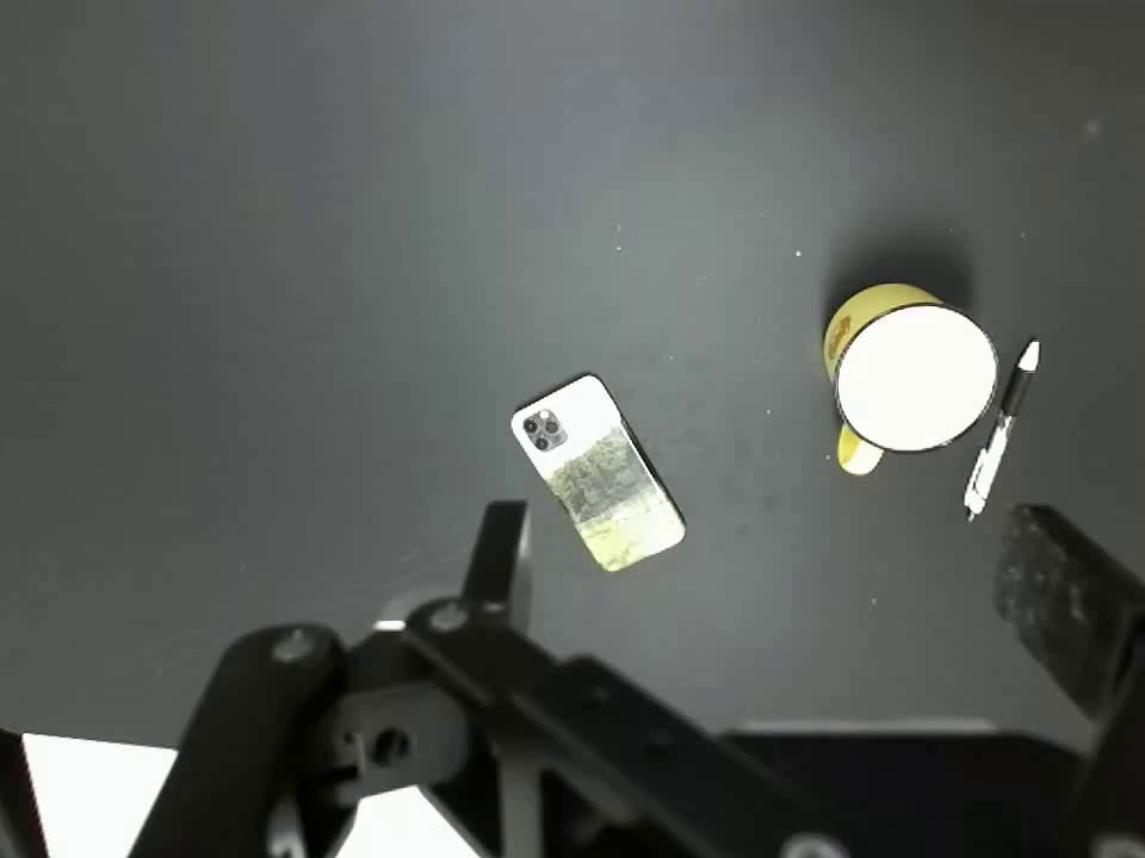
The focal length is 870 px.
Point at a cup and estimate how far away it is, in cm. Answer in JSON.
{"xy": [911, 375], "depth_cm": 52.6}
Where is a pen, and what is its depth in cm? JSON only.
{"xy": [1002, 429], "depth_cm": 62.3}
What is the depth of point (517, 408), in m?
0.65
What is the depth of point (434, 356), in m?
0.64
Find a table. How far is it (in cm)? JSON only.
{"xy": [290, 238], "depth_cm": 61.3}
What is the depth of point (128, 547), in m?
0.72
